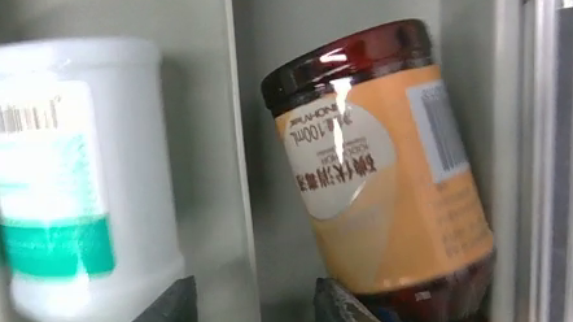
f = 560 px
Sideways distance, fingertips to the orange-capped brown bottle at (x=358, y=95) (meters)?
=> 0.024 m to the right
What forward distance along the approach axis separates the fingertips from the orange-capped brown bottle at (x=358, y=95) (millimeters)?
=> 26 mm
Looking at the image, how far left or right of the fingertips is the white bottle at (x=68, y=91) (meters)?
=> 0.041 m to the left
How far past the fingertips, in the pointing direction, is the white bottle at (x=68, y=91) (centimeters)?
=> 1.9 cm
